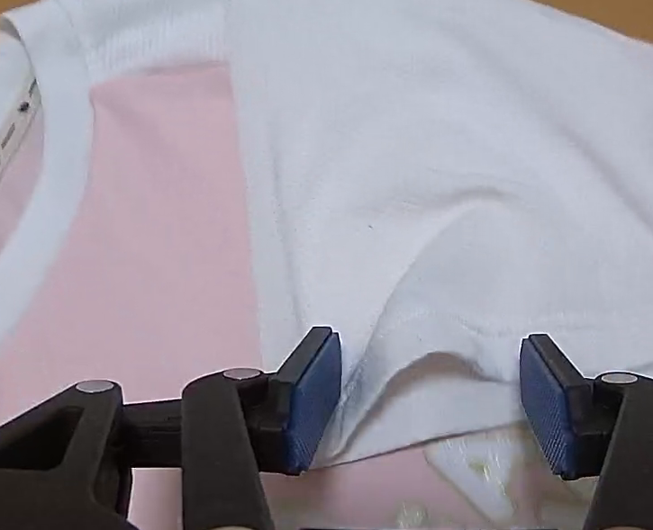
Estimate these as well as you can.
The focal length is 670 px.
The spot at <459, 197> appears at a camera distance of 17.9 centimetres.
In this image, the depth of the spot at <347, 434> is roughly 15.1 centimetres.
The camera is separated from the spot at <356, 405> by 15.4 centimetres.
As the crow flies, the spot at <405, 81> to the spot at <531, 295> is 7.5 centimetres.
